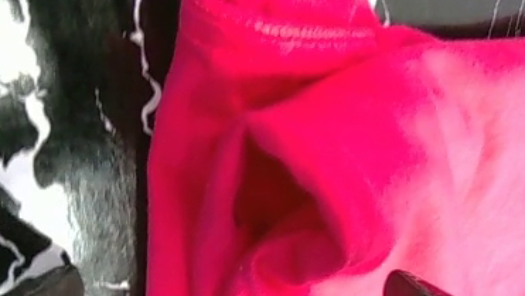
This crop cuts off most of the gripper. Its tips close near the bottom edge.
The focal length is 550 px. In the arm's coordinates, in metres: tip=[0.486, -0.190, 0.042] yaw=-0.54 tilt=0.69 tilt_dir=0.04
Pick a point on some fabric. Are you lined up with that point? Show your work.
Fabric: pixel (334, 150)
Where the gripper would land if it went straight down: (229, 283)
Gap right in the picture ≈ 0.023 m
Gap up in the picture ≈ 0.038 m
Picture right, in the arm's axes = (cos(yaw), sin(yaw)) = (cos(-0.54), sin(-0.54)) = (0.858, -0.514)
Picture up, in the arm's axes = (-sin(yaw), cos(yaw)) = (0.514, 0.858)
Move = gap right × picture right + gap up × picture up = 0.023 × (0.858, -0.514) + 0.038 × (0.514, 0.858) = (0.039, 0.021) m
Target = tip + move = (0.486, -0.190) + (0.039, 0.021) = (0.525, -0.169) m
Length of the move = √(0.039² + 0.021²) = 0.044 m
Lined up (within 0.02 m)? 0.044 ≥ 0.02, so no
